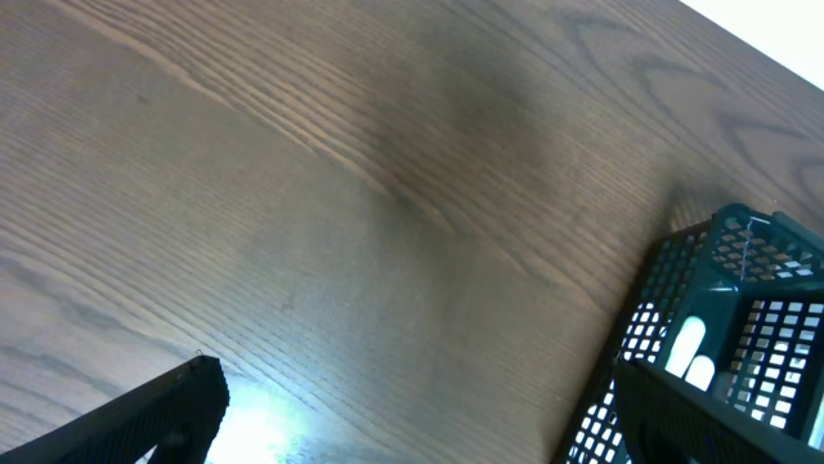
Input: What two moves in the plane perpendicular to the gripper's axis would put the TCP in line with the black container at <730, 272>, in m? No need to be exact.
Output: right 0.29 m; down 0.13 m
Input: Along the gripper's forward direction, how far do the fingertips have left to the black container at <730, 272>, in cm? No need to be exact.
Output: approx. 26 cm
